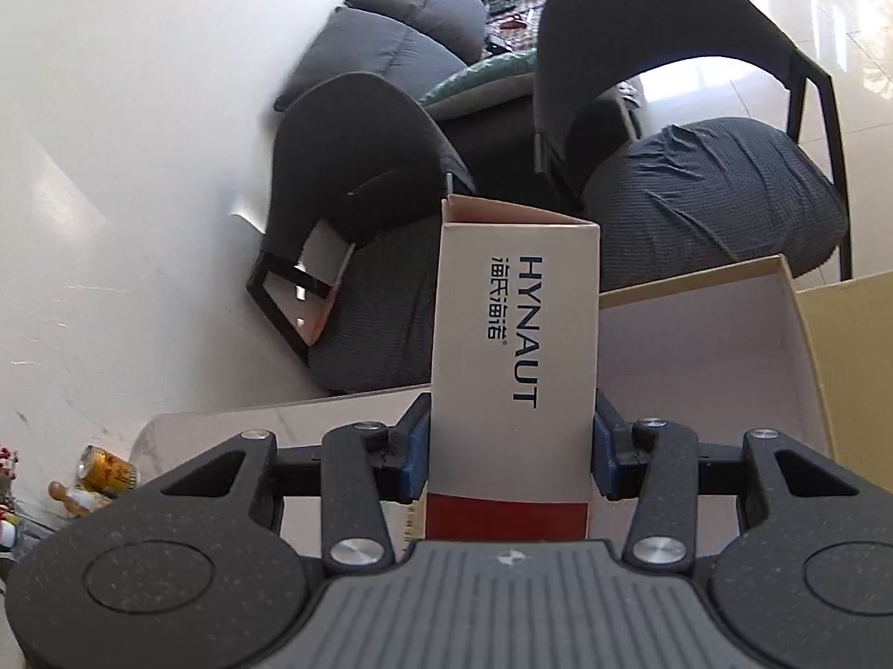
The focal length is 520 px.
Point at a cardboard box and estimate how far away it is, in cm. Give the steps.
Location: (514, 334)
Edges: (432, 366), (595, 373)
Span in pixels = sqrt((595 - 432)^2 + (373 - 366)^2) = 163 px
Real span ≈ 3.9 cm
Distance = focal length * real span / span in pixels = 520 * 3.9 / 163 = 12.4 cm
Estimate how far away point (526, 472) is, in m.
0.12
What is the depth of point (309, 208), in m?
1.14
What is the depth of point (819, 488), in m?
0.07
